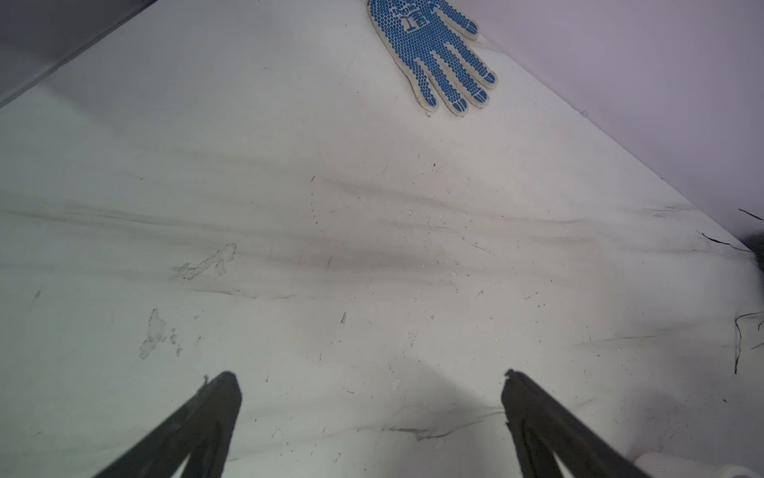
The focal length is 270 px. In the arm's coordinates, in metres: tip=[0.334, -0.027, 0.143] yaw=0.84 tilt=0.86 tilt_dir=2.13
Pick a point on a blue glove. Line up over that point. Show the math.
Blue glove: pixel (415, 25)
Going straight down, the gripper lands at: (326, 360)
Gap right in the picture ≈ 0.084 m
Gap up in the picture ≈ 0.353 m
Picture right, in the arm's axes = (cos(yaw), sin(yaw)) = (cos(0.84), sin(0.84)) = (0.667, 0.745)
Picture up, in the arm's axes = (-sin(yaw), cos(yaw)) = (-0.745, 0.667)
Move = gap right × picture right + gap up × picture up = 0.084 × (0.667, 0.745) + 0.353 × (-0.745, 0.667) = (-0.207, 0.298) m
New position = tip + move = (0.334, -0.027) + (-0.207, 0.298) = (0.127, 0.271) m
Distance to move = √((-0.207)² + 0.298²) = 0.363 m
Already lined up (within 0.02 m)? 0.363 ≥ 0.02, so no
